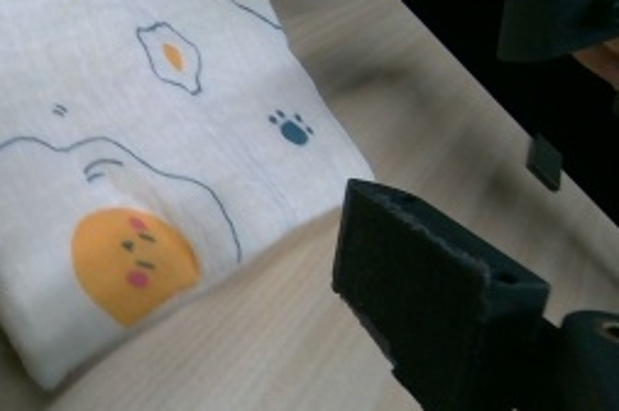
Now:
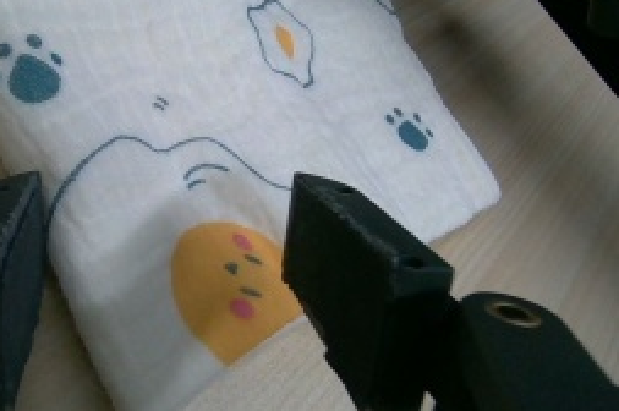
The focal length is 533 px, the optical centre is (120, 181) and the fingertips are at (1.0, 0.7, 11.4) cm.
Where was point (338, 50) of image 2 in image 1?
[224, 63]
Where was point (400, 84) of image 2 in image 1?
[282, 90]
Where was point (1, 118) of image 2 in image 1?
out of view
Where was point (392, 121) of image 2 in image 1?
[275, 120]
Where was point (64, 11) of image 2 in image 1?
out of view
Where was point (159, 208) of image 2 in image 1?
[59, 197]
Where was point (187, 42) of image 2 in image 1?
[82, 59]
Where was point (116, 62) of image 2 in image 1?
[17, 77]
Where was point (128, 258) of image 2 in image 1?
[29, 237]
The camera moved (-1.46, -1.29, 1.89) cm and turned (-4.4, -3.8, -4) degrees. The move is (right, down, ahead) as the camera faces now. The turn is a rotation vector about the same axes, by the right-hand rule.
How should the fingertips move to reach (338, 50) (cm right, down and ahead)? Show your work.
In image 1: (224, 63)
Lens distortion: small
With the camera's turn undone = (224, 63) rotated by (4.4, 3.8, 4) degrees = (273, 26)
Shift in x = 273 - 338 = -65 px
Pixels from centre = 273 - 120 = 153 px
Depth = (focal length * move right - pixels from centre * move ahead) / shift = (533 * (-1.46) - 153 * 1.89) / (-65) = (-778.18 - 289.17) / (-65) = -1067.35 / (-65) = 16.4 cm
Right of the camera = (x - centre x) * depth / focal length = (338 - 120) * 16.4 / 533 = 6.7 cm
Down from the camera = (y - centre y) * depth / focal length = (50 - 181) * 16.4 / 533 = -4.0 cm
Offset = (right, down, depth) - fingertips = (6.7, -4.0, 16.4) - (1.0, 0.7, 11.4) = (5.7, -4.7, 5.0) cm
Would the fingertips close on that exact spot? no
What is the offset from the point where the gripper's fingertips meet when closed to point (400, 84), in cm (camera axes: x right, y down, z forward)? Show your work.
In image 1: (282, 90)
Lens distortion: small
With the camera's turn undone = (282, 90) rotated by (4.4, 3.8, 4) degrees = (332, 58)
Shift in x = 332 - 400 = -68 px
Pixels from centre = 332 - 120 = 212 px
Depth = (focal length * move right - pixels from centre * move ahead) / shift = (533 * (-1.46) - 212 * 1.89) / (-68) = (-778.18 - 400.68) / (-68) = -1178.86 / (-68) = 17.3 cm
Right of the camera = (x - centre x) * depth / focal length = (400 - 120) * 17.3 / 533 = 9.1 cm
Down from the camera = (y - centre y) * depth / focal length = (84 - 181) * 17.3 / 533 = -3.1 cm
Offset = (right, down, depth) - fingertips = (9.1, -3.1, 17.3) - (1.0, 0.7, 11.4) = (8.1, -3.8, 5.9) cm
Would the fingertips close on that exact spot? no
